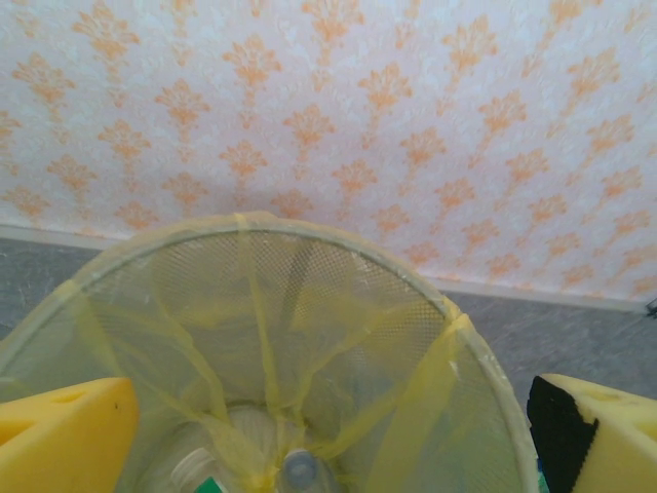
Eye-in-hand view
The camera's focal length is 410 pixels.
distance from fingertips to the bin located at (308, 308) (metres): 0.233
